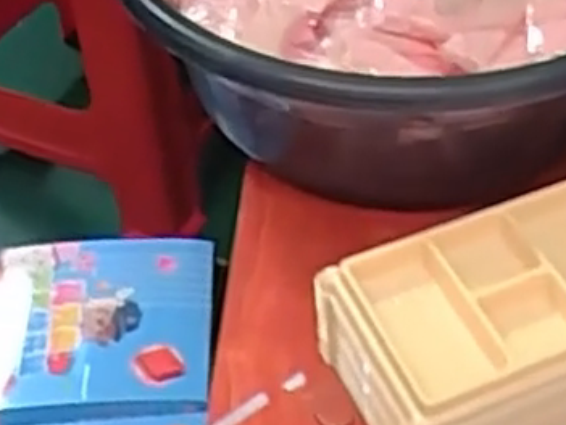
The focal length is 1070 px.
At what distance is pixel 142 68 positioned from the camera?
1198 millimetres

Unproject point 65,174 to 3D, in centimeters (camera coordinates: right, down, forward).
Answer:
(-27.4, -4.9, 138.1)

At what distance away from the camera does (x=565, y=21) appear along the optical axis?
1.462ft

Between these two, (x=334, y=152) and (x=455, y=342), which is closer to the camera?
(x=455, y=342)

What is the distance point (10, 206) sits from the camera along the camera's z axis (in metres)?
1.443

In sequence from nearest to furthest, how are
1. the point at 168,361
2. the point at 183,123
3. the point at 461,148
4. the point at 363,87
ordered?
the point at 363,87 → the point at 461,148 → the point at 168,361 → the point at 183,123

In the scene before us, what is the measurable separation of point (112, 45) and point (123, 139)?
15.4 cm

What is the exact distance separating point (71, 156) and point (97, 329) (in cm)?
60.1

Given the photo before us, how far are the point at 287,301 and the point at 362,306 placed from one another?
0.222ft

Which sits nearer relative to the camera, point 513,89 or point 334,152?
point 513,89

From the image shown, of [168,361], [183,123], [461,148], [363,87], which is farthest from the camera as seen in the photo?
[183,123]

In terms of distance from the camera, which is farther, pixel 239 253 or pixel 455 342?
pixel 239 253

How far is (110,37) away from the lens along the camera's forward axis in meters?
1.176

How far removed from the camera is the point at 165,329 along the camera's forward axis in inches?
30.68

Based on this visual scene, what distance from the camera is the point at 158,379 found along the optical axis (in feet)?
2.507

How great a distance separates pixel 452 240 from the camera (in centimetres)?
40.2

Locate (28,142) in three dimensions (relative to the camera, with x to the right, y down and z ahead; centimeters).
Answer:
(-31.9, -8.9, 137.1)

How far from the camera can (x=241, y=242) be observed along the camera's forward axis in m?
0.468

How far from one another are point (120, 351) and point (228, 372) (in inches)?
14.10

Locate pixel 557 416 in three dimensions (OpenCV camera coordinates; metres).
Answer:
(0.095, 0.071, 0.373)

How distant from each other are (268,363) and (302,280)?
1.44 inches

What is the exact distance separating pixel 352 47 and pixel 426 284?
0.393ft

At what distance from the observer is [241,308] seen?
1.476 ft
